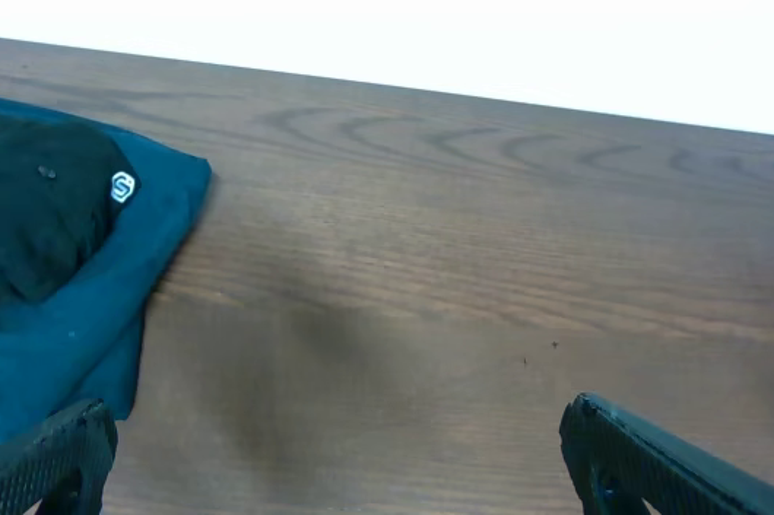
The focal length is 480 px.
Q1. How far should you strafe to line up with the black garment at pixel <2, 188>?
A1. left 0.220 m

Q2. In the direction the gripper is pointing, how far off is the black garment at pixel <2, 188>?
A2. 0.220 m

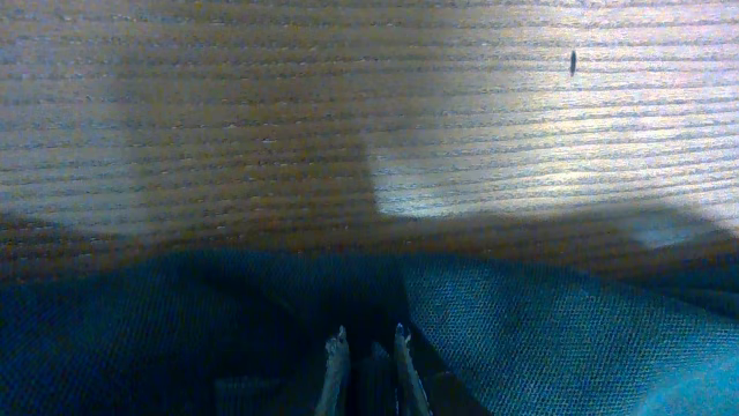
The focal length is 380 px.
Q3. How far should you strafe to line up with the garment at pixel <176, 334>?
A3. left 0.045 m

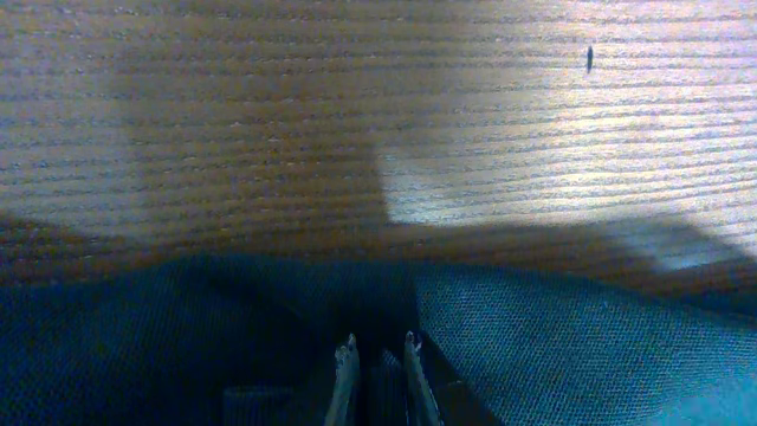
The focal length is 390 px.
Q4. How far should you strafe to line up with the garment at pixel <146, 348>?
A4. left 0.051 m

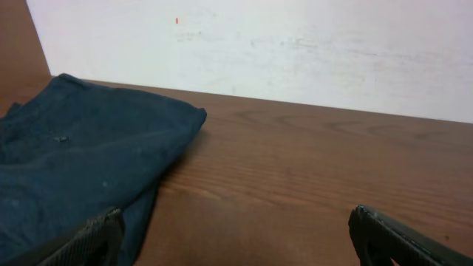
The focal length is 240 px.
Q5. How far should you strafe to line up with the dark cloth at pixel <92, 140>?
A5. left 0.182 m

